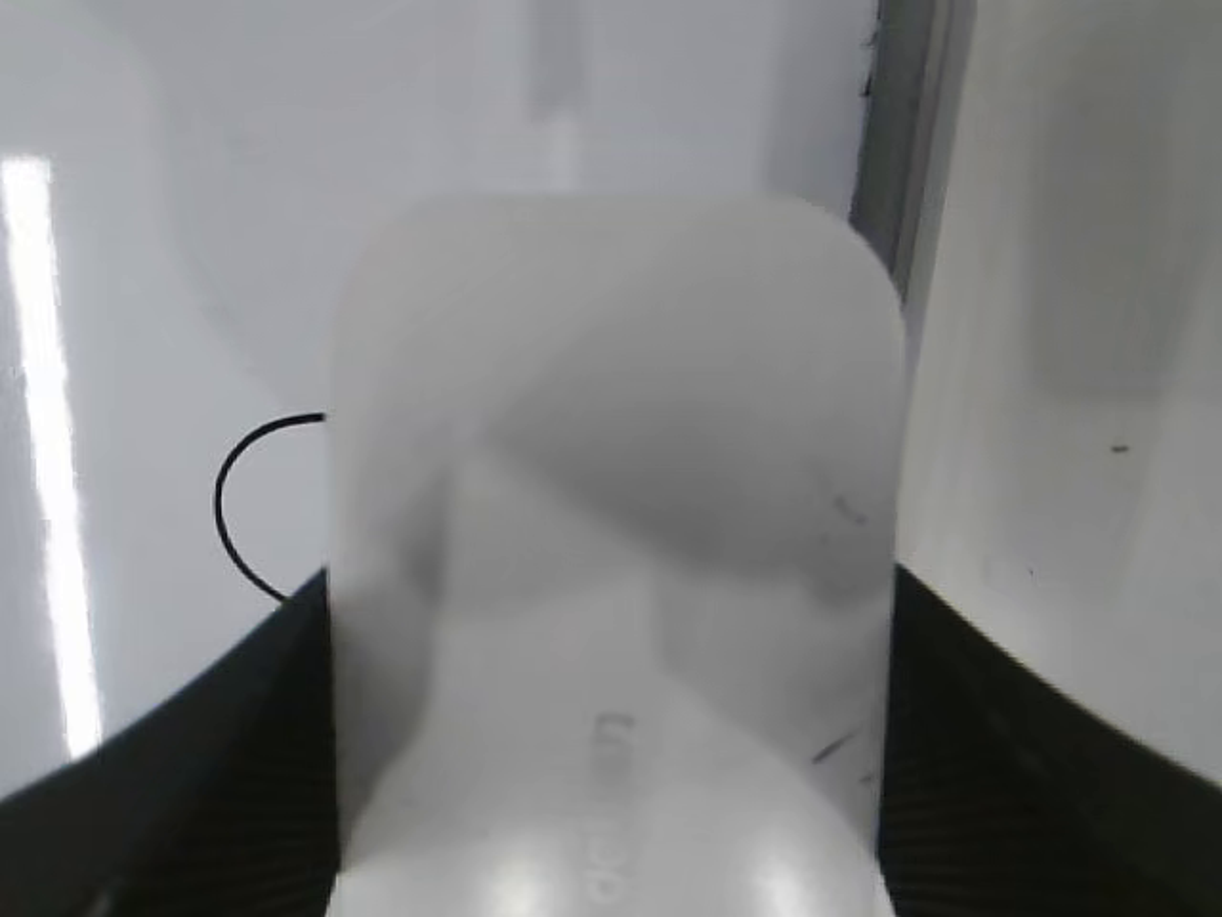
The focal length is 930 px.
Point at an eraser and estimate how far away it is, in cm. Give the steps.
Pixel: (611, 554)
Edge pixels: (330, 556), (892, 558)
Span in pixels = √((892 - 330)² + (558 - 556)²) = 562 px
True span ≈ 6.0 cm
Distance from the camera = focal length · true span / span in pixels = 930 · 6.0 / 562 = 9.9 cm
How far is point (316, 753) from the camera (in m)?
0.096
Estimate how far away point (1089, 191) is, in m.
0.203
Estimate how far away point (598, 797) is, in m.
0.100
